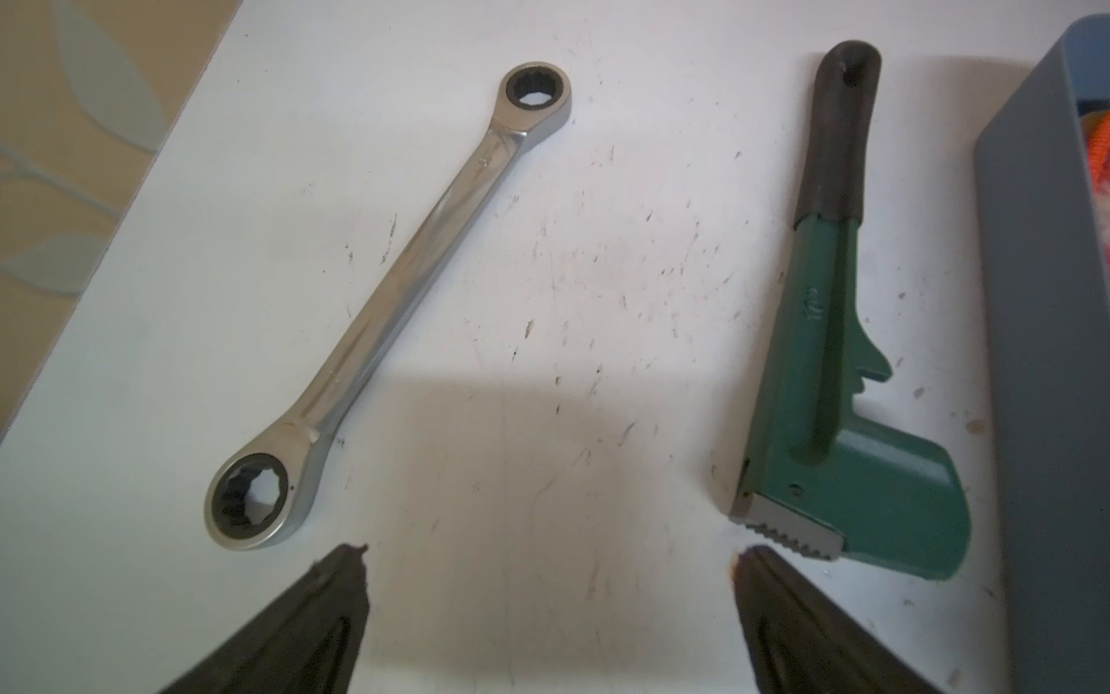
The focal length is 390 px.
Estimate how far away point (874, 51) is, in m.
0.188
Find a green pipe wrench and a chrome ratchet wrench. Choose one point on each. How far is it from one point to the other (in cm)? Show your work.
Green pipe wrench: at (829, 360), depth ~ 13.5 cm
Chrome ratchet wrench: at (391, 301), depth ~ 16.2 cm
Offset across the image ~ 16.6 cm
Depth offset = 16.2 - 13.5 = 2.7 cm
Total distance = sqrt(offset across the image**2 + depth offset**2) = sqrt(16.6**2 + 2.7**2) = 16.8 cm
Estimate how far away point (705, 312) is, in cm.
16.2
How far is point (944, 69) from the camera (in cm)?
20.2
